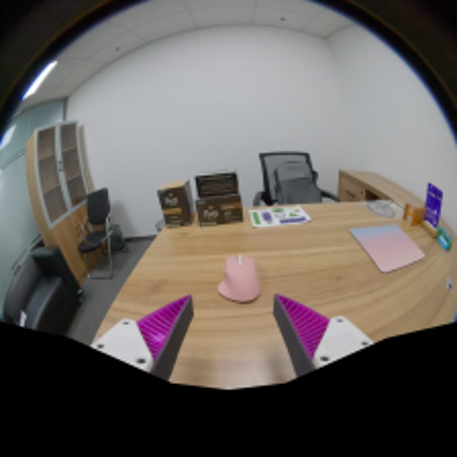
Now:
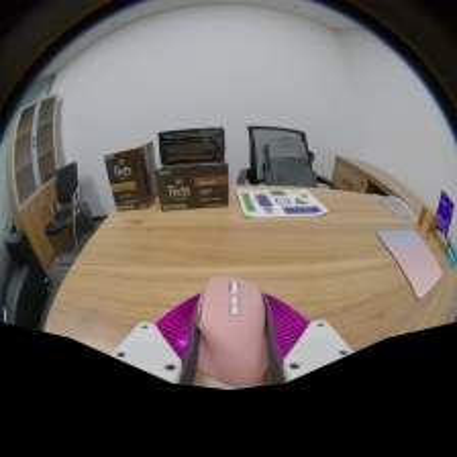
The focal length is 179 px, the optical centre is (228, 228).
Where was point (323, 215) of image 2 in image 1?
[307, 222]
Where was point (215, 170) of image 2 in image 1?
[233, 199]
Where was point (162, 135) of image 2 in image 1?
[198, 178]
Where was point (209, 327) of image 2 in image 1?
[230, 268]
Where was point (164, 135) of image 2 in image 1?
[199, 178]
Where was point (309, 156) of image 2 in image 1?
[313, 174]
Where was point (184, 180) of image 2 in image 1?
[214, 206]
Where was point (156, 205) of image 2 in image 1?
[195, 222]
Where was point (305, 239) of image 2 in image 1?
[290, 237]
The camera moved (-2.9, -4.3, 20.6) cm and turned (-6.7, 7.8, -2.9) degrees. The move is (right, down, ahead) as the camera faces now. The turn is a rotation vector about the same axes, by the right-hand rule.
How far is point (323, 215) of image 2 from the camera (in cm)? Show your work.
In image 1: (307, 222)
Lens distortion: too large to triangulate
Depth by eye ≈ 36.3 cm
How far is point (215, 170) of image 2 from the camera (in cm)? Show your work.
In image 1: (233, 199)
Lens distortion: small
Without the rotation = (233, 199) rotated by (6.7, -7.8, 2.9) degrees = (210, 176)
Shift in y = 176 - 170 = 6 px, too small to triangulate
Depth by eye ≈ 33.8 cm
